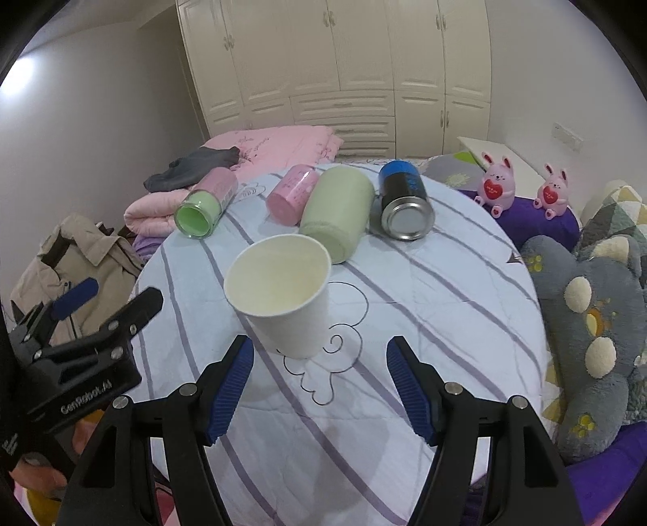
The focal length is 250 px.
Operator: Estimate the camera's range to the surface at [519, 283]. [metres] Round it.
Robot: Maybe 0.22 metres.
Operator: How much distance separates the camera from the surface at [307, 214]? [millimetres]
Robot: Maybe 269 millimetres.
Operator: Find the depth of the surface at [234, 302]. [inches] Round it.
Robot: About 6 inches from the camera.
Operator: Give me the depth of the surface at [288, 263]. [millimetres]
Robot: The camera is 192 millimetres from the surface at [288, 263].
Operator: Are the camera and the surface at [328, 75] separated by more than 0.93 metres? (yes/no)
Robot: yes
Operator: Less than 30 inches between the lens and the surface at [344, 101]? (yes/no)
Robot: no
